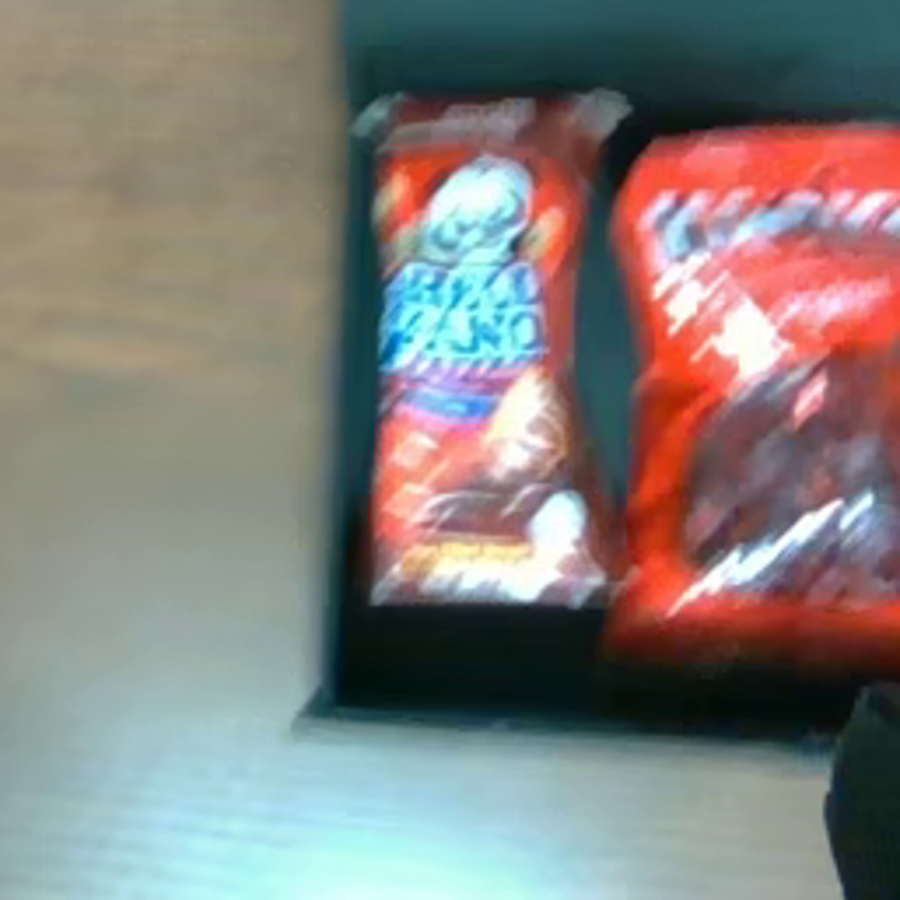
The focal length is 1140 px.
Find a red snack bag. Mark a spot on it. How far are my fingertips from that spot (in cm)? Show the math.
Where the fingertips would meet: at (288, 744), depth ~ 9.5 cm
Red snack bag: at (488, 516), depth ~ 30.7 cm
Ahead = object depth - fingertip depth = 30.7 - 9.5 = 21.2 cm
Right of the fingertips ~ 5.2 cm
Down from the fingertips ~ 1.3 cm
Total distance = sqrt(ahead**2 + right**2 + down**2) = sqrt(21.2**2 + 5.2**2 + 1.3**2) = 21.9 cm
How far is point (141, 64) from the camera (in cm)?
39.6
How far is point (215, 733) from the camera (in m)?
0.356
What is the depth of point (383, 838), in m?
0.346
